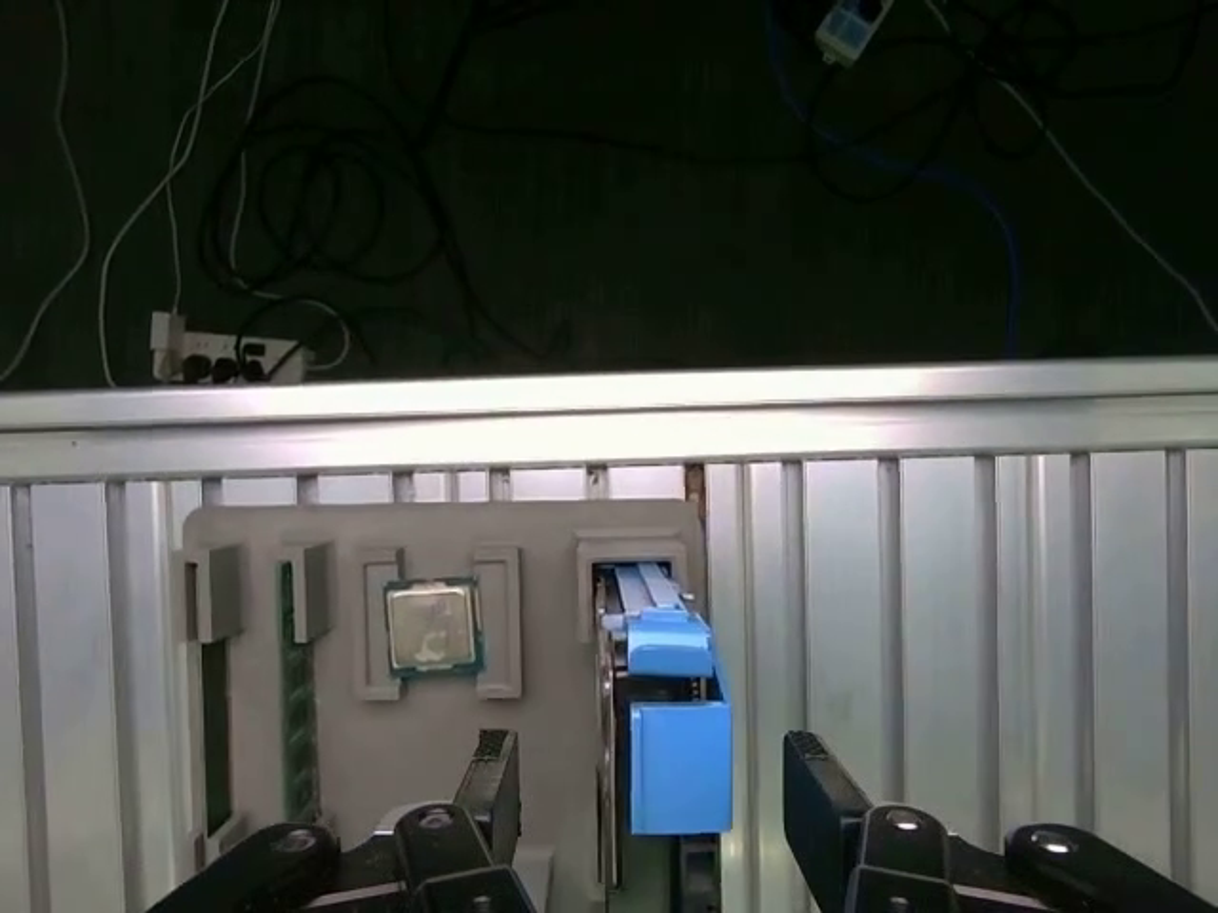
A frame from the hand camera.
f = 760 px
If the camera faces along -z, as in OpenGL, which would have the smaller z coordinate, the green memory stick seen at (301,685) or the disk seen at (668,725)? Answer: the green memory stick
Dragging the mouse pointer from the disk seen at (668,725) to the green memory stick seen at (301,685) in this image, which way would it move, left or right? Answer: left
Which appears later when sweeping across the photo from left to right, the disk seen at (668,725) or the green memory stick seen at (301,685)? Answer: the disk
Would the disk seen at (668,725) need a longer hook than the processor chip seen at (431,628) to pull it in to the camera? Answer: no
